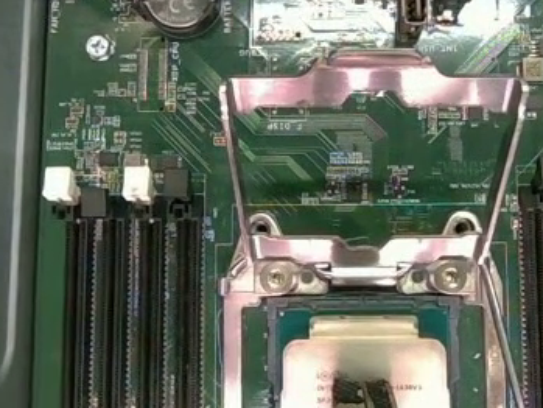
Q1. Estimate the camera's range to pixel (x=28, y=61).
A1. Estimated at 17.5 centimeters.

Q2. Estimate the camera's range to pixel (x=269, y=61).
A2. Estimated at 17.4 centimeters.

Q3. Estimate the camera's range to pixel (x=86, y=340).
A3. Estimated at 17.5 centimeters.

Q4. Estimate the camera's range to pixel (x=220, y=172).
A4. Estimated at 17.4 centimeters.

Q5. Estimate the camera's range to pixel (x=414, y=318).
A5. Estimated at 16.2 centimeters.

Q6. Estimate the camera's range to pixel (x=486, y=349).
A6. Estimated at 16.3 centimeters.

